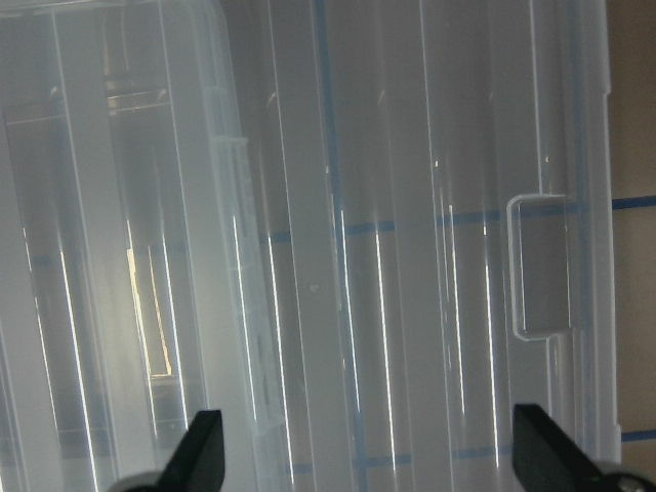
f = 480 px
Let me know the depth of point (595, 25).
44.1 centimetres.
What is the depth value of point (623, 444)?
48.4 centimetres.
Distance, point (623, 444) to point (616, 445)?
0.7 centimetres.
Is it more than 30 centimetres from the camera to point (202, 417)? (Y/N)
N.
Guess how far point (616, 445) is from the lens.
48.5 centimetres.
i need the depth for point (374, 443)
48.3 centimetres.
